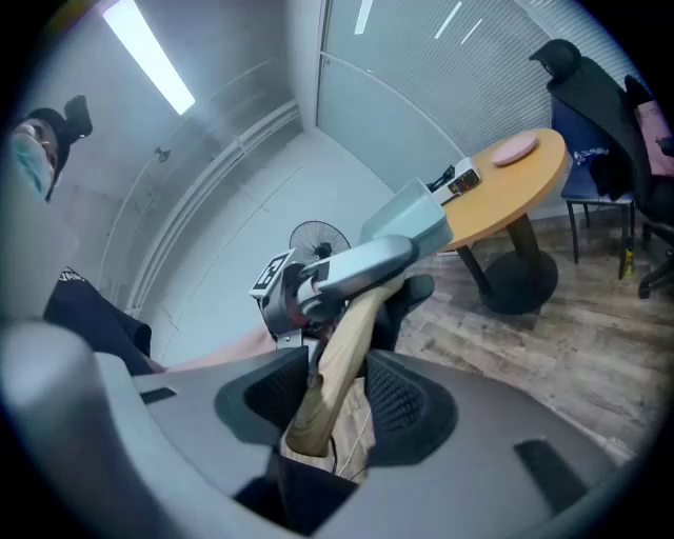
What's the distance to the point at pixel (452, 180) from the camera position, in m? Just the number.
0.56
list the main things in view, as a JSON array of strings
["gripper jaws", "wooden handle", "second gripper", "round table", "pink plate", "light blue bin", "fan", "chairs", "ceiling light", "person in face mask"]
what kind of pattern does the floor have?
wood-grain planks
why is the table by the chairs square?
It isn't square, the tabletop is rounded.
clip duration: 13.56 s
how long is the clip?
13.56 s
